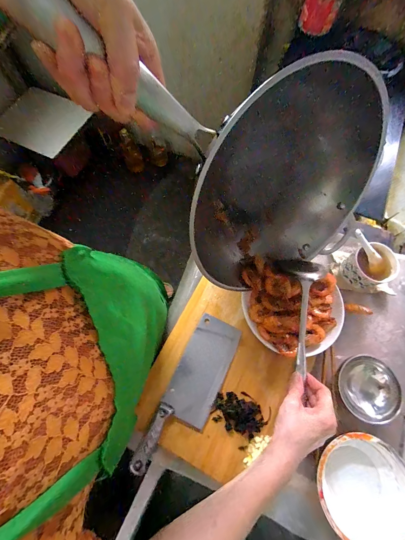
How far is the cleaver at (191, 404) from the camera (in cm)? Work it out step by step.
Edge pixels: (217, 318), (141, 475)
Physical span ≈ 32.2 cm
Apparent span = sqrt((217 - 141)^2 + (475 - 318)^2) = 174 px
Focal length ≈ 240 px
Distance from the camera = focal length * physical span / apparent span = 240 * 32.2 / 174 = 44.4 cm
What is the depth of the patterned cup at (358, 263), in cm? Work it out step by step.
Edge pixels: (335, 267), (400, 267)
Physical span ≈ 14.1 cm
Apparent span = 400 - 335 = 65 px
Distance from the camera = focal length * physical span / apparent span = 240 * 14.1 / 65 = 52.1 cm
